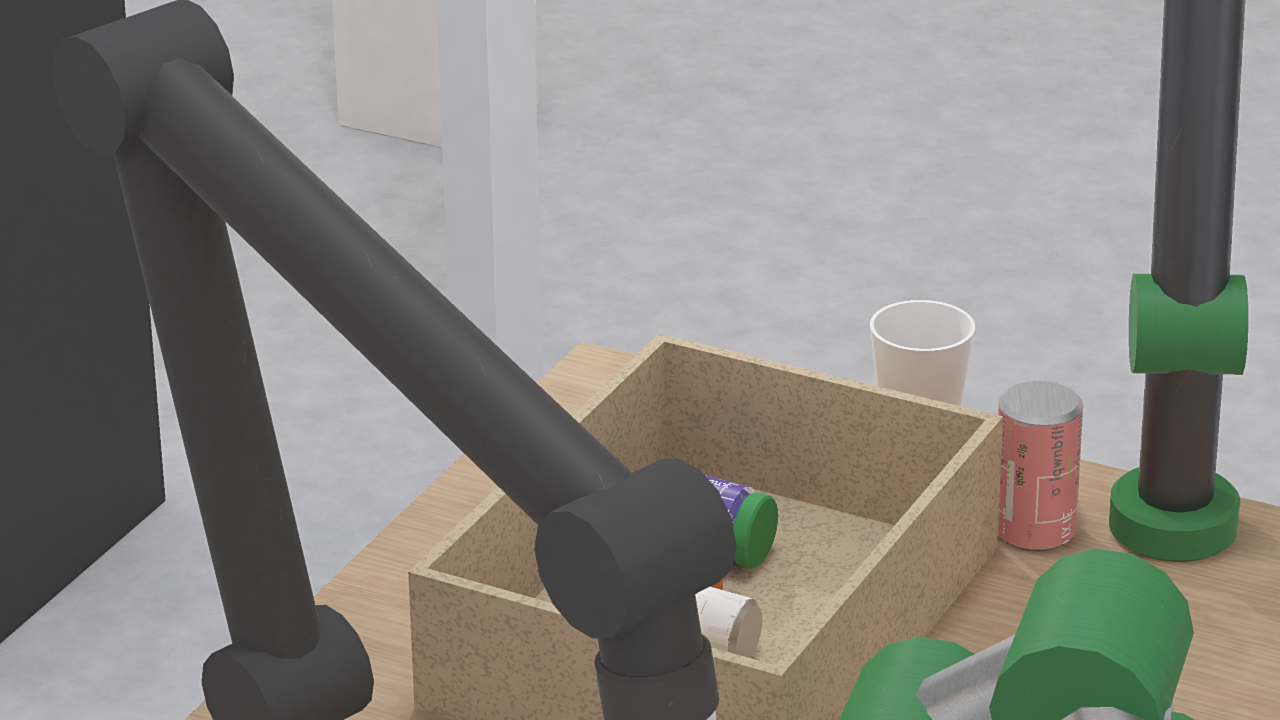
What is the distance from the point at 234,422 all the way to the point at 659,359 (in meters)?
0.582

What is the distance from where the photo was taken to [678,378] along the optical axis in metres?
3.047

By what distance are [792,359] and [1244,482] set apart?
64.8 cm

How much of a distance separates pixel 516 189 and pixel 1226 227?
196.4 centimetres

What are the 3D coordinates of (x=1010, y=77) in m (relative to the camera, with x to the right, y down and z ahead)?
(0.572, -0.436, 5.823)

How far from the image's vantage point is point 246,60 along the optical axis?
19.361ft

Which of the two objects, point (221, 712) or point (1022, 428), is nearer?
point (221, 712)

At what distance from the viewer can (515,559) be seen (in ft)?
9.435

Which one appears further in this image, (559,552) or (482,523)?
(482,523)

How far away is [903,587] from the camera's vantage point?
2.807 meters

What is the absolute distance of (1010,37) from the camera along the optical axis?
5.952 metres

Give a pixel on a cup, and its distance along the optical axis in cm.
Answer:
[922, 349], 304.2 cm

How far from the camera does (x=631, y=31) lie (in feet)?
19.634

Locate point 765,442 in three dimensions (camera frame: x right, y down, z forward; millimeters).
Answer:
(101, 66, 3035)

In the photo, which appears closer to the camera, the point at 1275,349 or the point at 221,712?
the point at 221,712

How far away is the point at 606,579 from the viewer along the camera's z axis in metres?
2.195

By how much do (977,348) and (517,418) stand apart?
2860mm

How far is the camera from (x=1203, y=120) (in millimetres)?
2827
